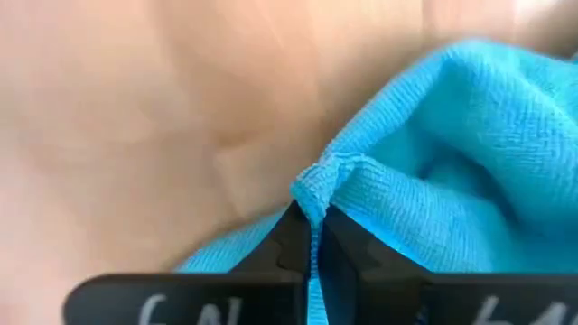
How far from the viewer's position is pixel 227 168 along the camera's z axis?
113 millimetres

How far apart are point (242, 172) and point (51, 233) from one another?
0.070 m

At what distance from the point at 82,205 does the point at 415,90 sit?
124mm

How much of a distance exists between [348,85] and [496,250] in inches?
3.28

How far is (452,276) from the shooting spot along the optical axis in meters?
0.035

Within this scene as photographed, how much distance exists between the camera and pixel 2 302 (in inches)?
4.25

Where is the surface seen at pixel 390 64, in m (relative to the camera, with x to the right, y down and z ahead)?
(0.039, -0.039, 0.115)

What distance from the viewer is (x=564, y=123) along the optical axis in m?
0.096

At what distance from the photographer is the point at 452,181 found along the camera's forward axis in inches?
4.52

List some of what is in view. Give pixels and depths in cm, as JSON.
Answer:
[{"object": "teal-blue towel", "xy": [443, 171], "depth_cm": 11.6}]

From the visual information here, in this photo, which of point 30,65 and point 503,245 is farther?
point 503,245

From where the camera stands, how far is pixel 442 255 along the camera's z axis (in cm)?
10.3

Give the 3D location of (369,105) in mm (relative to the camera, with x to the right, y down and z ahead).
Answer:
(28, -21, 105)

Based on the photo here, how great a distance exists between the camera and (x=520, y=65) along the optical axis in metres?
0.108

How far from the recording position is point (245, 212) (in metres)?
0.126

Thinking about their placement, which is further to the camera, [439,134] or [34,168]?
[439,134]
